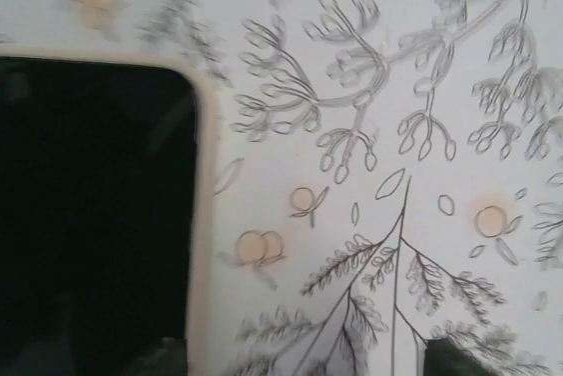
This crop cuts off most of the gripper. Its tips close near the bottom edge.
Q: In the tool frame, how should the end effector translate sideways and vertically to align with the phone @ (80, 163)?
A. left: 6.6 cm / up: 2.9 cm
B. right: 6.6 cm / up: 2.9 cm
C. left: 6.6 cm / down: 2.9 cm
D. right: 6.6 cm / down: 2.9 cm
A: A
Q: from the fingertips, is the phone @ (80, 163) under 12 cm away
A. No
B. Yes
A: B
